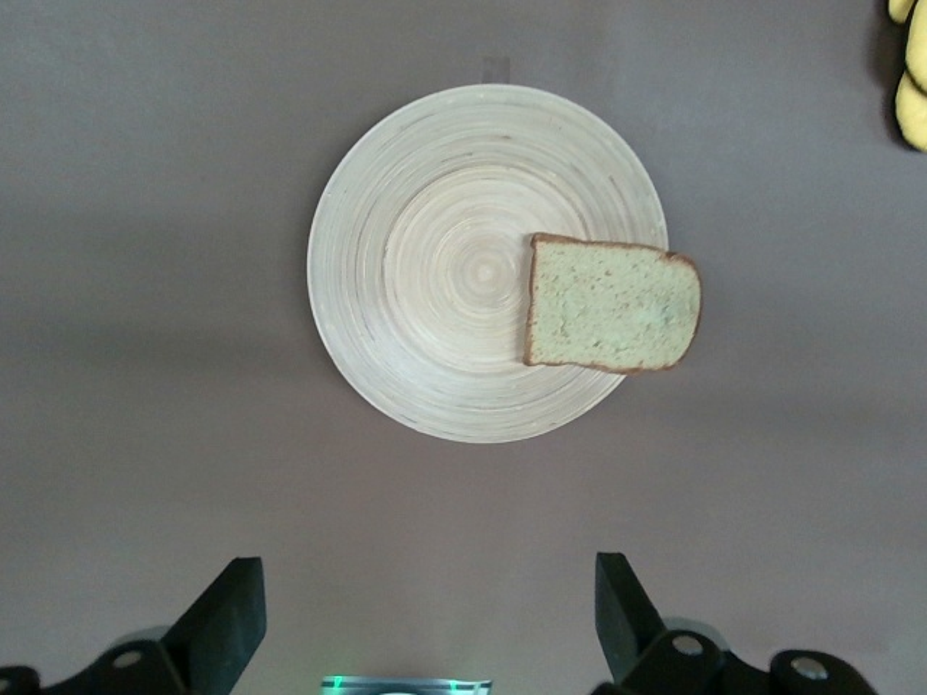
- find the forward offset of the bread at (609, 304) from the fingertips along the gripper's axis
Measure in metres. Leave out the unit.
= 0.321
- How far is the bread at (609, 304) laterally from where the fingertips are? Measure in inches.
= right by 5.1
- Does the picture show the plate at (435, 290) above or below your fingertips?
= above
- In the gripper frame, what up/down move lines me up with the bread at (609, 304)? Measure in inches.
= up by 3.0
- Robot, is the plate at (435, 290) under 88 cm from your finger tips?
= yes
